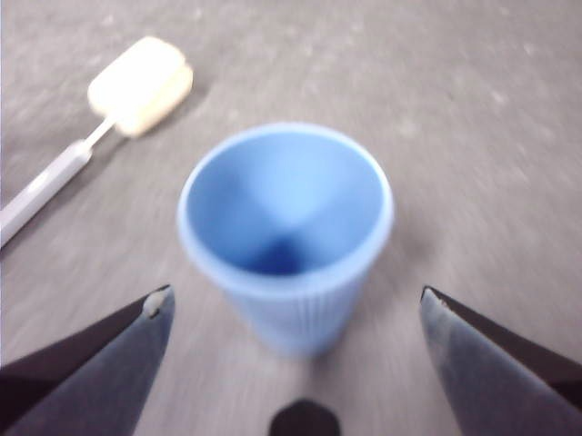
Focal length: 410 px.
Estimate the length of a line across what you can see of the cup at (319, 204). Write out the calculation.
Actual span ≈ 7.7 cm
Edges: (224, 289), (373, 158)
Span in the image = sqrt((373 - 224)^2 + (289 - 158)^2) = 198 px
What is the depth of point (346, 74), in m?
0.377
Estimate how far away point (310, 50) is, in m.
0.403
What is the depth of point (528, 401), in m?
0.069
